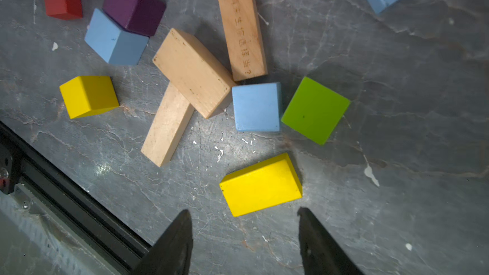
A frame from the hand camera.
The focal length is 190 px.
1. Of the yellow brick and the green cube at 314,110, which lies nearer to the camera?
the green cube
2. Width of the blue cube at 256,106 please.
roughly 0.031 m
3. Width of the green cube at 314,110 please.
roughly 0.030 m
